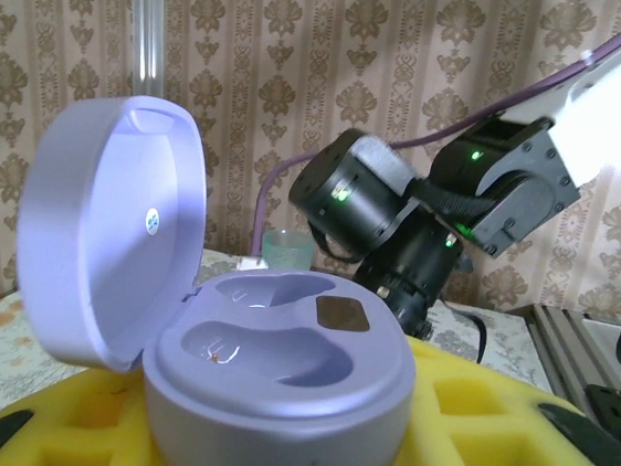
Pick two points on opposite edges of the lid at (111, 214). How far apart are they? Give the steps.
Real size ≈ 3.7 cm
Edge pixels: (95, 365), (125, 99)
Size in pixels = √((125 − 95)² + (365 − 99)²) = 268 px
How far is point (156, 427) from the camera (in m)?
0.056
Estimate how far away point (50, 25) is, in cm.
62.1
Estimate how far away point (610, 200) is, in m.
0.629
